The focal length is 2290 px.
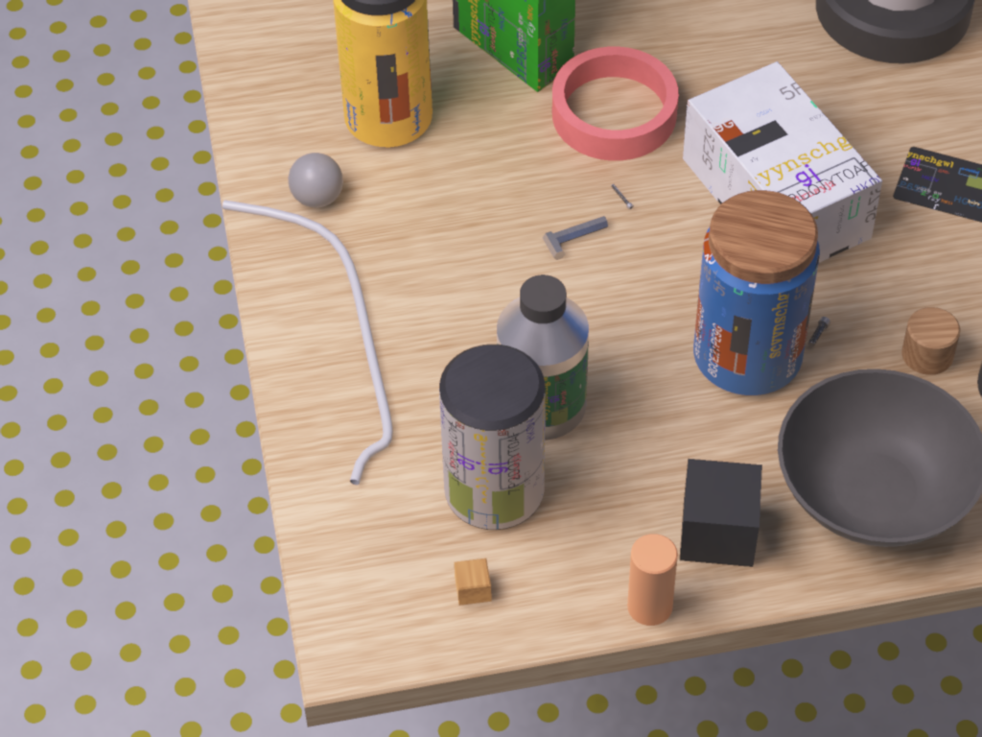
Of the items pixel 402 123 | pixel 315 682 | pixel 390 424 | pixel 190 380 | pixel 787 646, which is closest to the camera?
pixel 315 682

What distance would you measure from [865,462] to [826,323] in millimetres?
115

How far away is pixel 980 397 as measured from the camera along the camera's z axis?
1.556 meters

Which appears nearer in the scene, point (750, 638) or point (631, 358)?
point (750, 638)

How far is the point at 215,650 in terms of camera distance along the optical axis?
7.038 feet

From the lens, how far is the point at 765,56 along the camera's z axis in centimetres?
174.8

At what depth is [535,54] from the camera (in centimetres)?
169.7

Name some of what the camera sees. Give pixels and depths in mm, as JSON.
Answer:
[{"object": "cube", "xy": [472, 582], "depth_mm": 1450}, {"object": "jar", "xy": [756, 292], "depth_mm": 1463}]

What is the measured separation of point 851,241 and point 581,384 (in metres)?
0.249

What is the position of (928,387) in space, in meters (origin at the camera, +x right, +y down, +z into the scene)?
(0.289, 0.012, 1.510)

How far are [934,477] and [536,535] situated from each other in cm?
26.6

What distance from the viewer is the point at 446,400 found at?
141.2 cm

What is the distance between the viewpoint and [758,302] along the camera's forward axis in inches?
57.89

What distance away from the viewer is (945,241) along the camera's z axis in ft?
5.374

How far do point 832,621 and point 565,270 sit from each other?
326mm

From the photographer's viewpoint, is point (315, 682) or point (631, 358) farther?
point (631, 358)

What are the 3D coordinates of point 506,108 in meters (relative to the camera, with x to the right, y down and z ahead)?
(0.012, -0.195, 1.719)

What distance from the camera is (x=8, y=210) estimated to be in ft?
8.099
